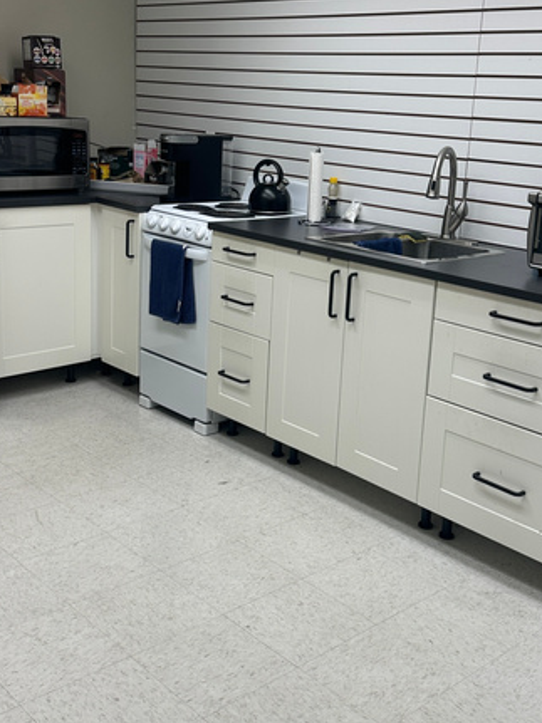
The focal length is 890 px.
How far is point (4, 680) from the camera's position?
2.35m

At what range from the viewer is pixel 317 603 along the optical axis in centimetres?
274

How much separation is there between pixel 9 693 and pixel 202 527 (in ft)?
3.31

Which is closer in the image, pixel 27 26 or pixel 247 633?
pixel 247 633

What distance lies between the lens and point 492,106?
3.43m

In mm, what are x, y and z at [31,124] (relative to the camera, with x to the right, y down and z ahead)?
(-1159, -1146, 4250)

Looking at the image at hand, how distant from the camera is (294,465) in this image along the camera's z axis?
12.3ft

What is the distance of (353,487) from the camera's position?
356 cm

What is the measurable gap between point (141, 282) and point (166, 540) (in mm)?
1514

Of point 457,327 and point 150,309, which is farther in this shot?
point 150,309

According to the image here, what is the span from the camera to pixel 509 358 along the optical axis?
8.94 feet

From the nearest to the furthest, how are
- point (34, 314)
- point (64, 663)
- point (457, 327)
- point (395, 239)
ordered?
1. point (64, 663)
2. point (457, 327)
3. point (395, 239)
4. point (34, 314)

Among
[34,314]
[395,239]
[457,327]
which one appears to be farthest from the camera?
[34,314]

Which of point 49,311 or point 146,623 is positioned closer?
point 146,623

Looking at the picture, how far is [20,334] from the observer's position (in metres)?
4.28

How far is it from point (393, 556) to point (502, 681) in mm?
699

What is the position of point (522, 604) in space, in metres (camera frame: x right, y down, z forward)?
(0.78, 0.75, 2.78)

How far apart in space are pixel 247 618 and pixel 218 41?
3.15 metres

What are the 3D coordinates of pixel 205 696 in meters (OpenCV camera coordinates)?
(-0.16, 0.85, 2.31)

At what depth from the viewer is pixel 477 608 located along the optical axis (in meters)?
2.75

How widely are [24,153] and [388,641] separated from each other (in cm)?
292

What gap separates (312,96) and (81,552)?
2366 millimetres

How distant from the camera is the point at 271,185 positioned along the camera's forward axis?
13.4ft
